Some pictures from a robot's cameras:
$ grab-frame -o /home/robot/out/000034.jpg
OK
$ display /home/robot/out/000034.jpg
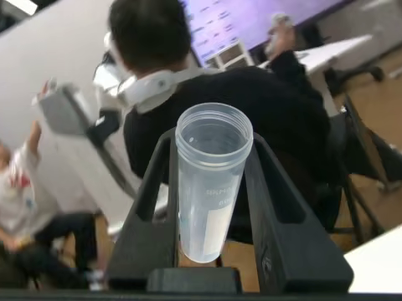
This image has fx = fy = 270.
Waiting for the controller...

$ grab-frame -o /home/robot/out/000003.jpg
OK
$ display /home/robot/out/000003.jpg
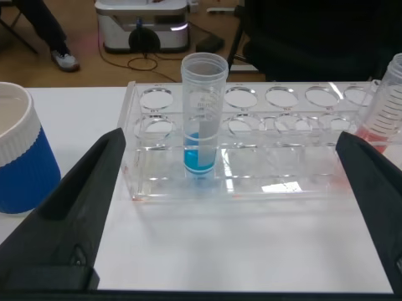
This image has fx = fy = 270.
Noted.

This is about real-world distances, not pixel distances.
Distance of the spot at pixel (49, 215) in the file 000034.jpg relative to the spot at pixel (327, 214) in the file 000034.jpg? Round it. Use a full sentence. Measured point to point, the spot at pixel (327, 214) in the file 000034.jpg and the spot at pixel (49, 215) in the file 000034.jpg are 1.9 m apart.
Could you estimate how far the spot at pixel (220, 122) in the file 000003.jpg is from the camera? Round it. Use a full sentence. Along the camera's viewing axis, the spot at pixel (220, 122) in the file 000003.jpg is 0.2 m out.
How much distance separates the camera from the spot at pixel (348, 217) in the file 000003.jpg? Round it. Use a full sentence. The picture puts the spot at pixel (348, 217) in the file 000003.jpg at a depth of 0.2 m.
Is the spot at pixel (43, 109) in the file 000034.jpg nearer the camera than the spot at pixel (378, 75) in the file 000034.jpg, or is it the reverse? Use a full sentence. For the spot at pixel (43, 109) in the file 000034.jpg versus the spot at pixel (378, 75) in the file 000034.jpg, closer to the camera is the spot at pixel (43, 109) in the file 000034.jpg.
